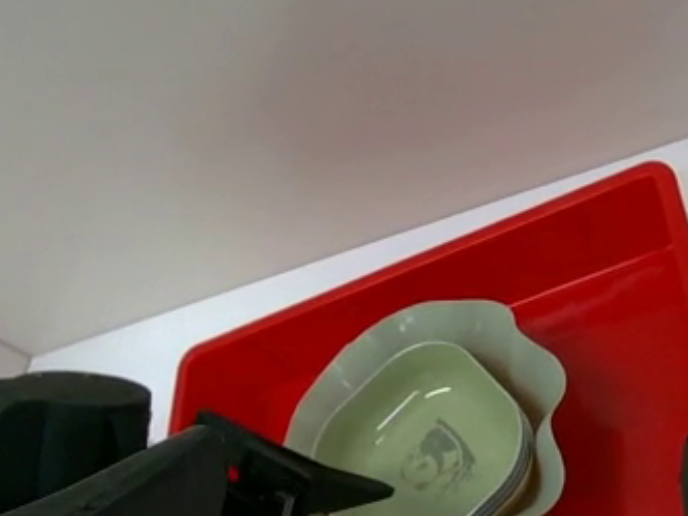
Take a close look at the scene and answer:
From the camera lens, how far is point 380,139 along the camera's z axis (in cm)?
66.6

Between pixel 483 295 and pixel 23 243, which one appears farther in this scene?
pixel 23 243

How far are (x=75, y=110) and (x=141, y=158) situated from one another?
62 mm

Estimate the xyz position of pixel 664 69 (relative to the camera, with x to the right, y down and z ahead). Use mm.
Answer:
(230, -137, 571)

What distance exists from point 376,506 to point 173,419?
0.202 m

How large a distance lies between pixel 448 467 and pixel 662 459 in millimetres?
144

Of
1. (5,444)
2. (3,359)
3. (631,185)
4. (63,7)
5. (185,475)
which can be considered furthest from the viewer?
(3,359)

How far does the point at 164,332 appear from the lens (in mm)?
895

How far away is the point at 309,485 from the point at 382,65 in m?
0.320

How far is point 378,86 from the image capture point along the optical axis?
2.038 ft

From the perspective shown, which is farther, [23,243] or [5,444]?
[23,243]

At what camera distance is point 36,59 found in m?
0.645

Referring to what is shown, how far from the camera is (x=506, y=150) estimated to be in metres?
0.658

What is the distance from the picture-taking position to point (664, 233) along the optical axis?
0.557 meters

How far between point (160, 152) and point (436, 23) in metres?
0.263

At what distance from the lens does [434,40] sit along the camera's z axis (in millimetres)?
582

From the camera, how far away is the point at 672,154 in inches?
24.43

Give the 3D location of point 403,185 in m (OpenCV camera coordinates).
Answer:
(0.052, -0.061, 0.706)

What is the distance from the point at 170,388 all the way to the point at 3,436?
515mm

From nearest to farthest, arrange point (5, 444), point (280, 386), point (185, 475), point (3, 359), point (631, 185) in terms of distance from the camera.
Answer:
point (185, 475), point (5, 444), point (631, 185), point (280, 386), point (3, 359)

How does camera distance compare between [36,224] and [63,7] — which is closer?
[63,7]

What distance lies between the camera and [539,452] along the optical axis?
48.2 centimetres

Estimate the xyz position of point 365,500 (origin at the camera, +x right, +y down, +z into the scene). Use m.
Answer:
(0.012, 0.138, 0.458)
